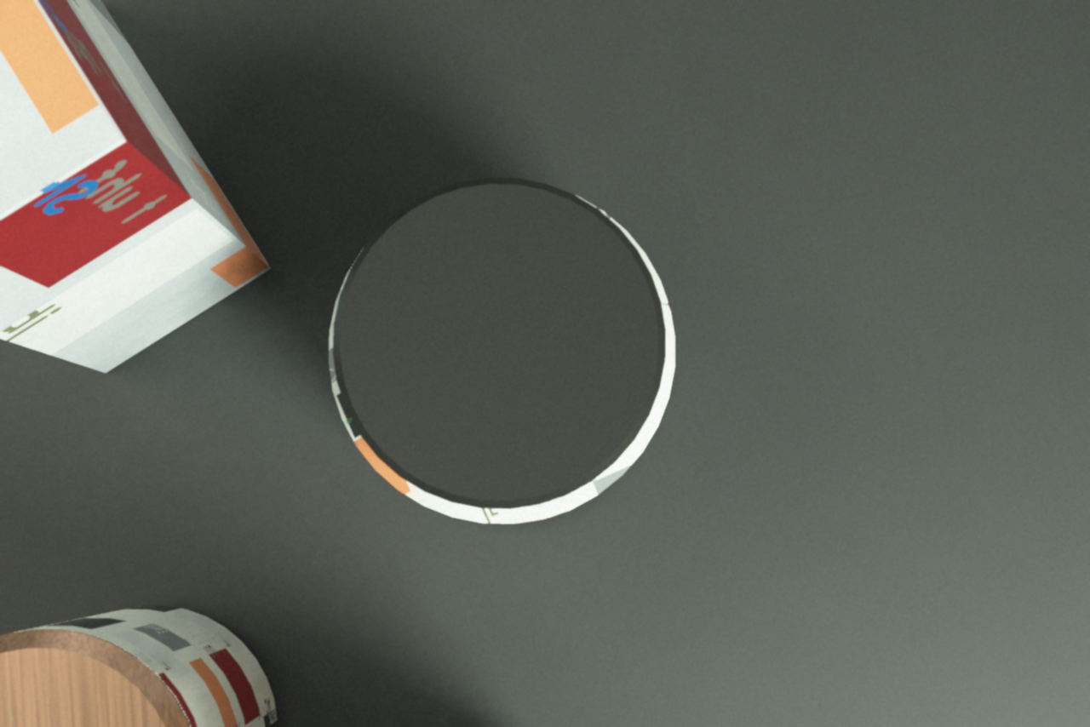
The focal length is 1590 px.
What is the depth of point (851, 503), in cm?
47.7
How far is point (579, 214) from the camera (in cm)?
39.0
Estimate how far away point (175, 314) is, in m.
0.467
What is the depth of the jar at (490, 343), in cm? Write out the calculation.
Actual span ~ 8.6 cm
Edges: (354, 262), (649, 439)
Span in the image = sqrt((649 - 354)**2 + (439 - 262)**2) = 344 px
Distance = focal length * actual span / span in the image = 1590 * 8.6 / 344 = 39.8 cm
